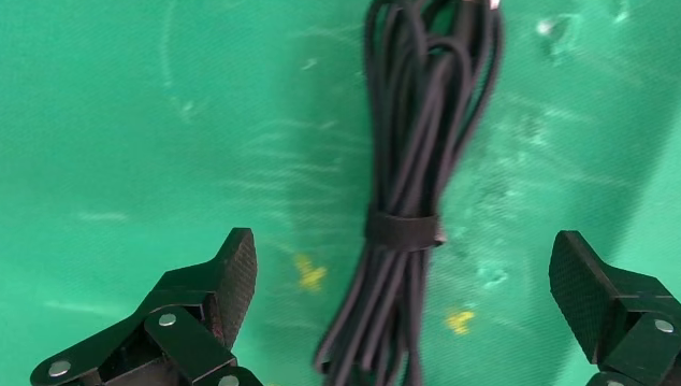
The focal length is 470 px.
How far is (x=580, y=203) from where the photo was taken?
173 millimetres

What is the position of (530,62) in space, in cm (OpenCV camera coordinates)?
(6.9, -4.7, 16.6)

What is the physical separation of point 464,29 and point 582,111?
2.14 inches

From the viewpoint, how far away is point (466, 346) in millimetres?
189

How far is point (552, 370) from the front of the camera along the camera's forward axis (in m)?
0.187

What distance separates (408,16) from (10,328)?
0.205 metres

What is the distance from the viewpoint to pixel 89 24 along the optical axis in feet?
0.587

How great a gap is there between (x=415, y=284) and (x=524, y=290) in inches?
1.95

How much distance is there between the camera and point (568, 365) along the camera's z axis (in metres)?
0.186

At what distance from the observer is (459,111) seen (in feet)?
0.519

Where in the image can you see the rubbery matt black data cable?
(410, 210)

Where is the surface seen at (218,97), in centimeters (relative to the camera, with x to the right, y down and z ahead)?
(-4.5, -3.5, 17.9)

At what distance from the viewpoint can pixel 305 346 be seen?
0.195m

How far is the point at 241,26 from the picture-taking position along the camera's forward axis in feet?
0.570

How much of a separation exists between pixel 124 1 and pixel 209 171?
0.218ft
